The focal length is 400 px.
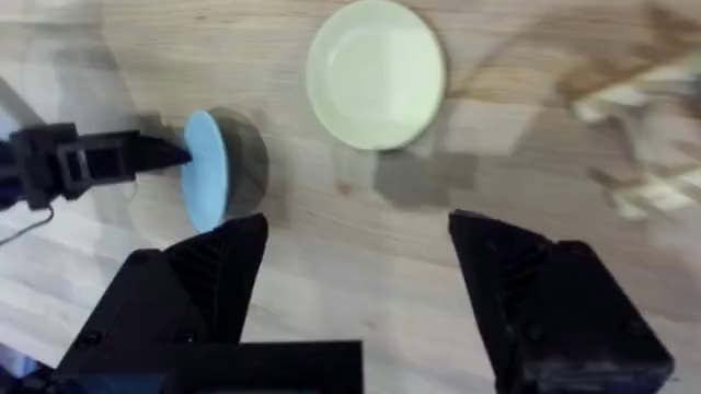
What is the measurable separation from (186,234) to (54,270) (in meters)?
0.27

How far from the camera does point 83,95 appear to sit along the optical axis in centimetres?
45.5

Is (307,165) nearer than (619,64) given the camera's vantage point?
No

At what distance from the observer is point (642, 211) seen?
0.26 meters

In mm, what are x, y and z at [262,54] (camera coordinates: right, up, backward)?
(-83, 123, -357)

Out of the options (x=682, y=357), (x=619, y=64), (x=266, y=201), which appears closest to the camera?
(x=619, y=64)

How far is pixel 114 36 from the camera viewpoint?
1.374 ft

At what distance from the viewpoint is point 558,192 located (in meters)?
0.29

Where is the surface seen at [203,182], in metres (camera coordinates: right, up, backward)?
(-0.149, 0.009, -0.391)

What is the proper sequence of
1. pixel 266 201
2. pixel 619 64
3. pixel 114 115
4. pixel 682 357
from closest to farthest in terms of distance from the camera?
pixel 619 64 < pixel 682 357 < pixel 266 201 < pixel 114 115

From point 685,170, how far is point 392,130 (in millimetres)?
193

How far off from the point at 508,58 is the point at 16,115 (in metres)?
0.40

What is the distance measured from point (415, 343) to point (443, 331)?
0.03m

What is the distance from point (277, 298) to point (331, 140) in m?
0.18

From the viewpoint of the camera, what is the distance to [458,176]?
0.32 metres

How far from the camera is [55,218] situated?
0.53 metres

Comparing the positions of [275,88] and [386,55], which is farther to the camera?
[275,88]

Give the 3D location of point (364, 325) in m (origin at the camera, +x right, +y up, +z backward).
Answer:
(0.008, -0.128, -0.379)

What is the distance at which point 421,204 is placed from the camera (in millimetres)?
331

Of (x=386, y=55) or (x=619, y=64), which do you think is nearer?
(x=619, y=64)

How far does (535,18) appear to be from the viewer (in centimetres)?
27.3

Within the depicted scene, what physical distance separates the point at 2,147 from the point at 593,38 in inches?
18.07

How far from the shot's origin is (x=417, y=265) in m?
0.34
